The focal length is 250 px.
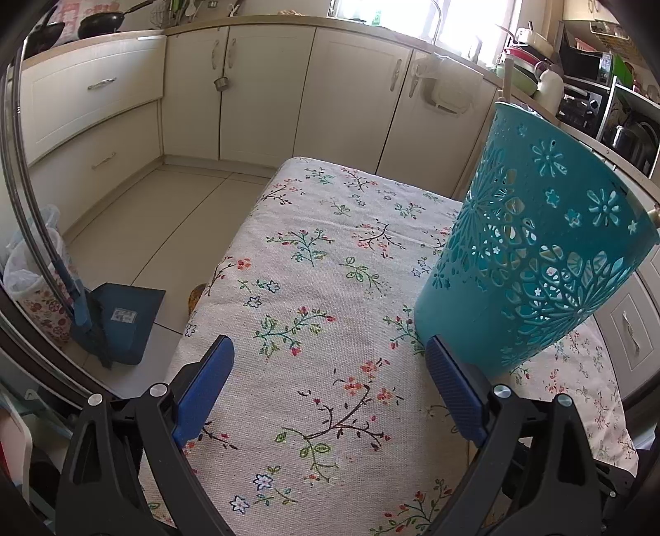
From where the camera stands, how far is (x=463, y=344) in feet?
0.44

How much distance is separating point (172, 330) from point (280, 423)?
1.902 ft

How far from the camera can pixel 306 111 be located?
34.64 inches

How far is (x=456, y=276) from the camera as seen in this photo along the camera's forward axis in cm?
13.1

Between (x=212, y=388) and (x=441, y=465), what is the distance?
132 mm

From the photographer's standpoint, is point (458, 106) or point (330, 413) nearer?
point (330, 413)

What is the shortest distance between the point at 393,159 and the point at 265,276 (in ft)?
3.18

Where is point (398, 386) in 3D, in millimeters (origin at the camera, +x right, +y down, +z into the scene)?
(43, 74, 141)

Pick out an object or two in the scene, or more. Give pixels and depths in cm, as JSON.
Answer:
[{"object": "teal basket", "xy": [536, 248], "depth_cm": 8.0}]

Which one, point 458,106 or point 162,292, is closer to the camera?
point 162,292

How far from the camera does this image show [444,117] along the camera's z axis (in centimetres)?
79.4

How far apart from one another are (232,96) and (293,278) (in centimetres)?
105.7

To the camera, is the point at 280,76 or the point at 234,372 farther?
the point at 280,76

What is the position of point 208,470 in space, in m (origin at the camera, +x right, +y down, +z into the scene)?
(-0.058, 0.098, 0.082)

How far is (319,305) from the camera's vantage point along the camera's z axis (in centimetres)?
17.3

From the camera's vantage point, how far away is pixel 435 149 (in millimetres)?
897

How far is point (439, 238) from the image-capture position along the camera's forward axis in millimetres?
269

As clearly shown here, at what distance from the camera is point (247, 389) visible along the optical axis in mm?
121
